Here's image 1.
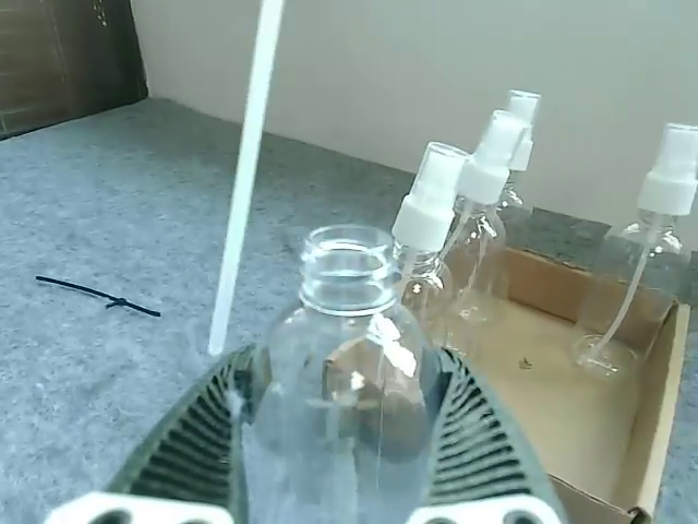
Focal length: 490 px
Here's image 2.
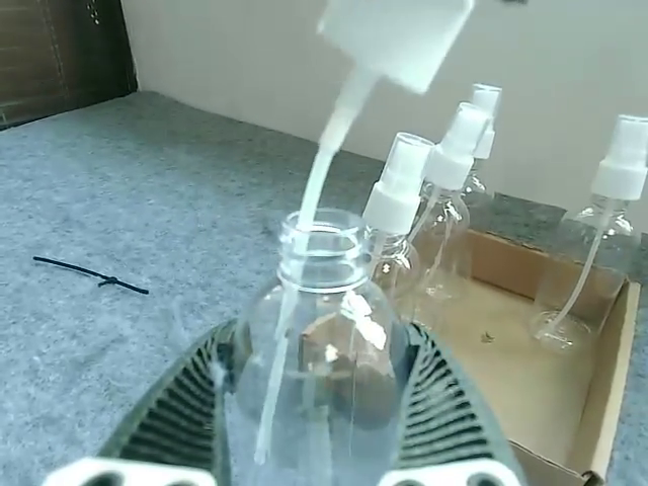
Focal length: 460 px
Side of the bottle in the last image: right.
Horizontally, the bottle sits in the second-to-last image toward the right.
